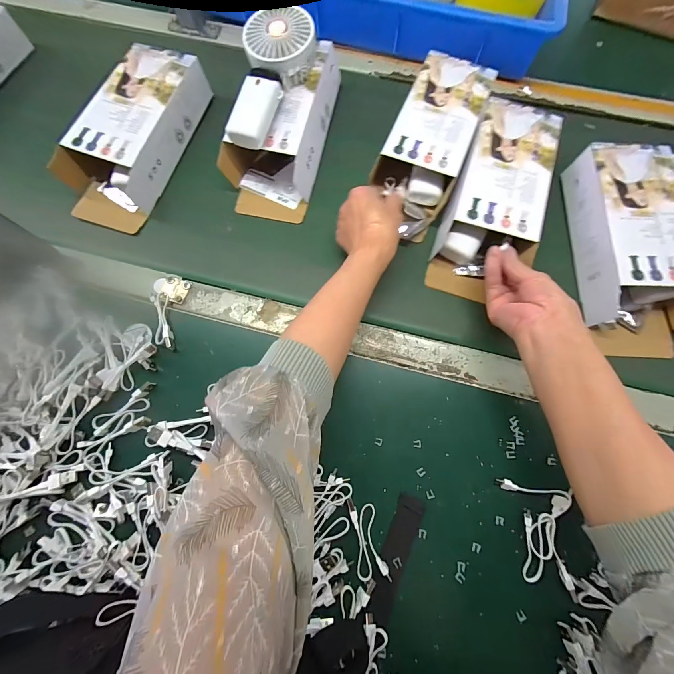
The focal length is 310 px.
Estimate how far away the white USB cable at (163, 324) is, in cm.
36.0
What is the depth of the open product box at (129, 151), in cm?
41.6
